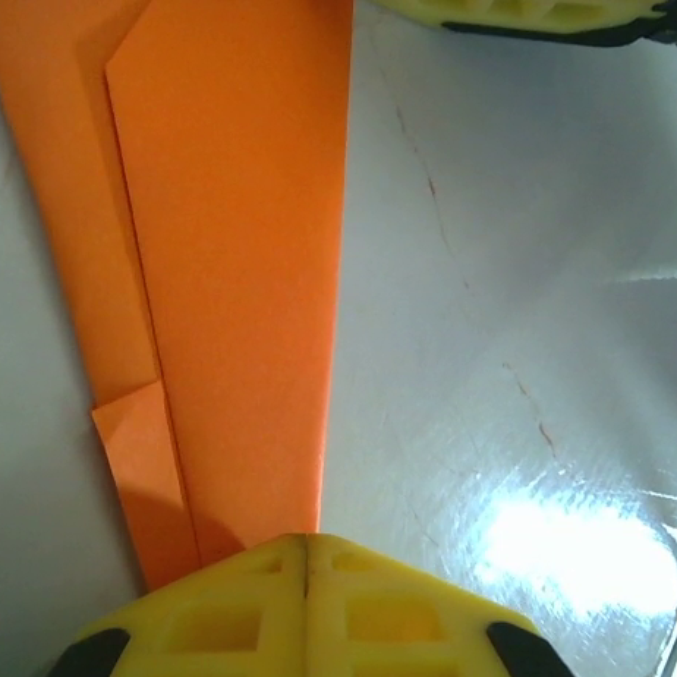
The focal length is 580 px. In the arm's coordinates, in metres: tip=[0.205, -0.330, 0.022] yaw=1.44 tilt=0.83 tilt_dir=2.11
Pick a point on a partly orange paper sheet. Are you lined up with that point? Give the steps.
Partly orange paper sheet: pixel (224, 94)
Spot straight below the gripper: (281, 554)
Offset right in the image ≈ -0.015 m
Offset up in the image ≈ 0.073 m
Image right, in the arm's axes = (cos(yaw), sin(yaw)) = (cos(1.44), sin(1.44)) = (0.130, 0.991)
Image up, in the arm's axes = (-sin(yaw), cos(yaw)) = (-0.991, 0.130)
Move = offset right × image right + offset up × image up = -0.015 × (0.130, 0.991) + 0.073 × (-0.991, 0.130) = (-0.074, -0.005) m
New position = tip + move = (0.205, -0.330) + (-0.074, -0.005) = (0.131, -0.335) m
Length of the move = √((-0.074)² + (-0.005)²) = 0.074 m
Lined up (within 0.02 m)? 0.074 ≥ 0.02, so no
